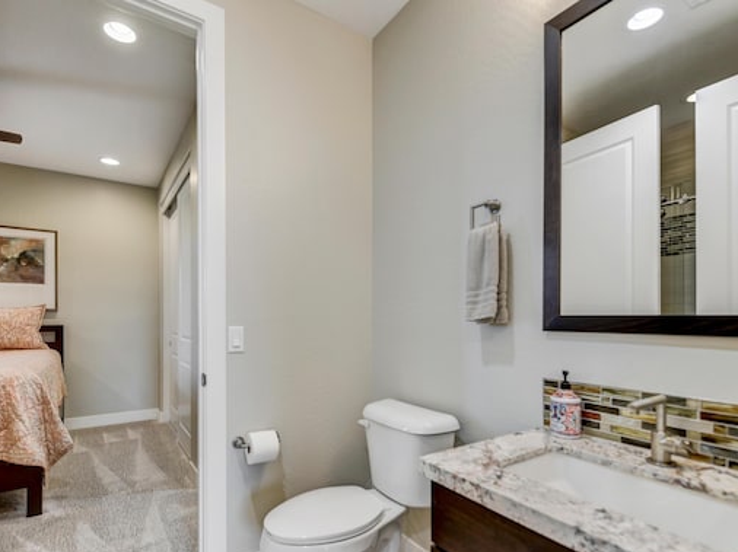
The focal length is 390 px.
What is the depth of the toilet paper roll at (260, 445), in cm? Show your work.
Endpoints: (262, 430), (262, 464)
Physical size: about 13.8 cm
Apparent size = 464 - 430 = 34 px
Distance from the camera = focal length * physical size / apparent size = 390 * 13.8 / 34 = 158.3 cm
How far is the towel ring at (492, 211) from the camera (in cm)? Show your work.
Endpoints: (469, 217), (501, 207)
Physical size: about 12.4 cm
Apparent size = sqrt((501 - 469)^2 + (217 - 207)^2) = 34 px
Distance from the camera = focal length * physical size / apparent size = 390 * 12.4 / 34 = 142.2 cm
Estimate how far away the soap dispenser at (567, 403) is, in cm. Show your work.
Endpoints: (565, 370), (565, 435)
Physical size: about 18.9 cm
Apparent size = 435 - 370 = 65 px
Distance from the camera = focal length * physical size / apparent size = 390 * 18.9 / 65 = 113.4 cm
